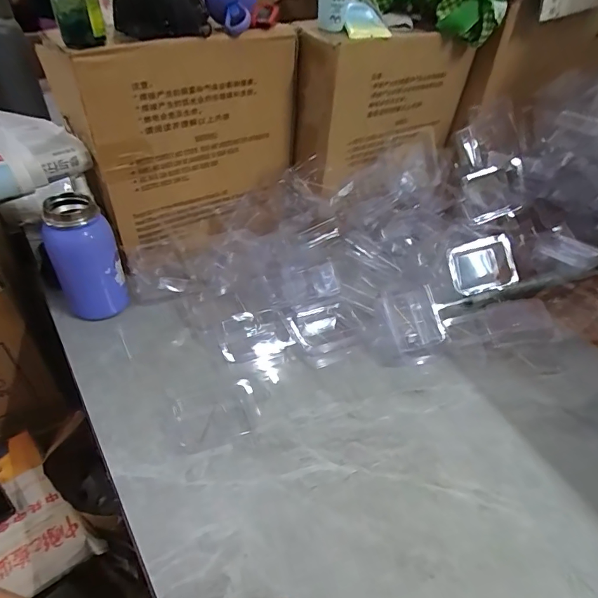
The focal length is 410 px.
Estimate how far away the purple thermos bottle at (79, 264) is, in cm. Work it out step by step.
Edges: (61, 193), (108, 319)
Actual size ≈ 16.1 cm
Apparent size = √((108 − 61)² + (319 − 193)²) = 134 px
Depth = focal length × actual size ÷ apparent size = 410 × 16.1 ÷ 134 = 49.3 cm
